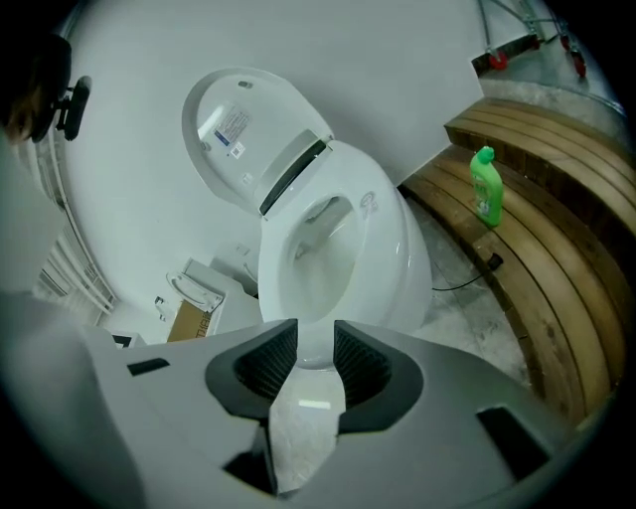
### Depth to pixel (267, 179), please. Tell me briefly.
The camera is separated from pixel (267, 179) by 48.2 cm.

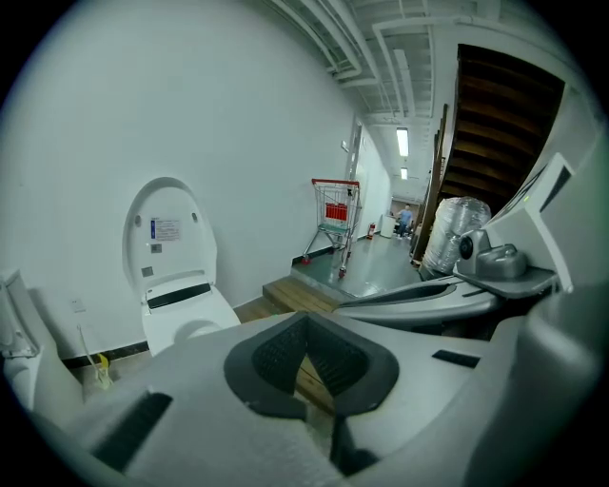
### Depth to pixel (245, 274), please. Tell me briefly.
The camera is separated from pixel (245, 274) by 101.7 cm.

